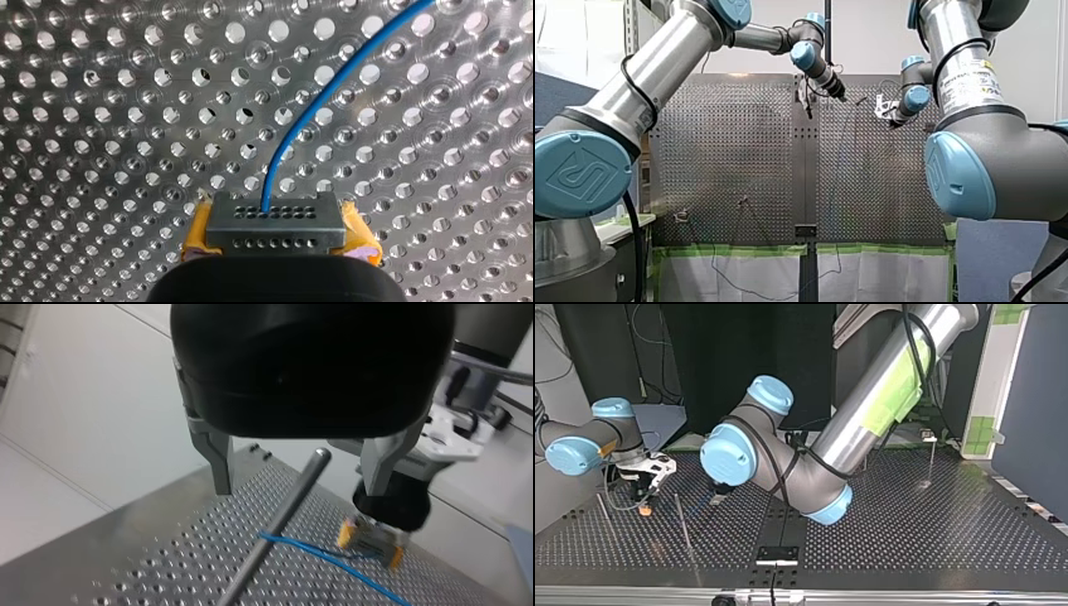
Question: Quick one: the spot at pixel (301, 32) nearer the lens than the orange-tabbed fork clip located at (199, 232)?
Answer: no

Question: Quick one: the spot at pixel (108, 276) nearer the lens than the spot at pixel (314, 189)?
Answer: no

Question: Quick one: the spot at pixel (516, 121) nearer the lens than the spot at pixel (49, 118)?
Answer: yes

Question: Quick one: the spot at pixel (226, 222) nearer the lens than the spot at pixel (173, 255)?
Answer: yes

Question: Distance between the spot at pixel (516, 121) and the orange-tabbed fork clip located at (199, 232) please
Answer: 0.144 m

